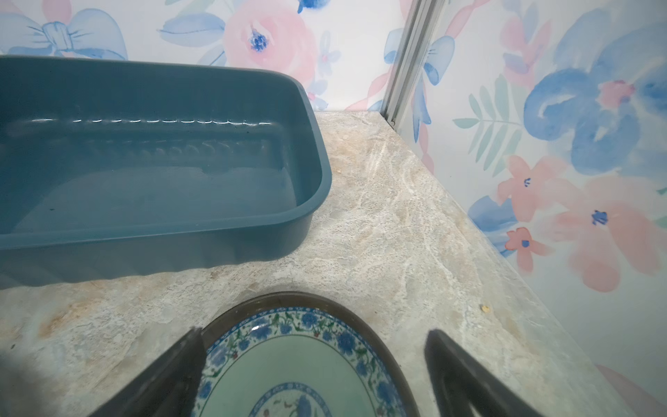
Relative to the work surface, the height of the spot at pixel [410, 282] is 0 in.
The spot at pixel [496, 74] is 5 in above the work surface.
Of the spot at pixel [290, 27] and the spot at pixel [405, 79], the spot at pixel [405, 79] is lower.
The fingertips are 3 in off the work surface.
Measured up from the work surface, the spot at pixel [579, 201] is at 3 in.
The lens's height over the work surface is 7 in.
